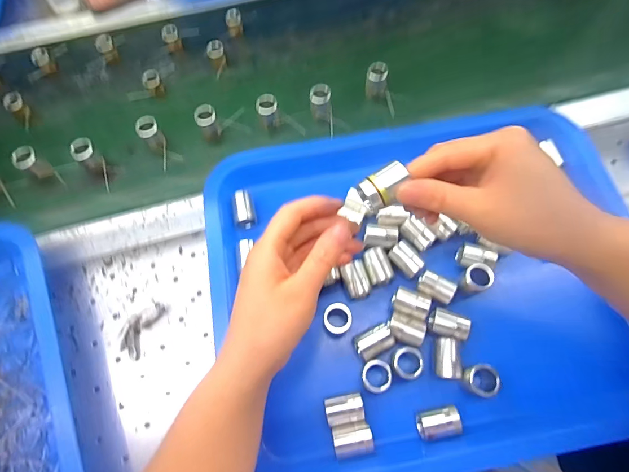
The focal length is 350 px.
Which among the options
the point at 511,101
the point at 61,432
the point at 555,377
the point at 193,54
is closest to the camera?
the point at 61,432

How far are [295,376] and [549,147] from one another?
13.43 inches

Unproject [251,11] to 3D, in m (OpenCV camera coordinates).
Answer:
(-0.086, -0.309, 0.488)

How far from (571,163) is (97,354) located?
1.597 feet

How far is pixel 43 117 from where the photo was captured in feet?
1.391

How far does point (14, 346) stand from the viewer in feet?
1.019

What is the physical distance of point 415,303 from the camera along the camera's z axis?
12.06 inches

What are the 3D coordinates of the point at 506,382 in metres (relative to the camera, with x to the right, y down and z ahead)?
(0.185, 0.141, 0.339)

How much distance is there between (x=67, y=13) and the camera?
0.491m

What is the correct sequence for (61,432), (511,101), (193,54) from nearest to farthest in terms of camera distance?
1. (61,432)
2. (511,101)
3. (193,54)

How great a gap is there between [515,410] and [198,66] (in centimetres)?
52.2

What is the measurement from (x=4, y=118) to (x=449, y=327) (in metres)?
0.576

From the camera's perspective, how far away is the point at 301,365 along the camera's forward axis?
308 millimetres

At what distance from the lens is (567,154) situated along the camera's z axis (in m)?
0.357

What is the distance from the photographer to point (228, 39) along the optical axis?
479 mm

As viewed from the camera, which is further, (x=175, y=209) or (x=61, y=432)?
(x=175, y=209)

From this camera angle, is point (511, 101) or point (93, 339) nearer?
point (93, 339)

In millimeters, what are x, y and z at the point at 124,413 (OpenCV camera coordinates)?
(-161, 151, 300)

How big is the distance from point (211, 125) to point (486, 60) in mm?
354

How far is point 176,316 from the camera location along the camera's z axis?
1.075 feet

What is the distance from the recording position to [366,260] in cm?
32.5

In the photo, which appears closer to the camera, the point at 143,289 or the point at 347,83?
the point at 143,289

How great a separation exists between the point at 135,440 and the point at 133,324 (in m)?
0.095
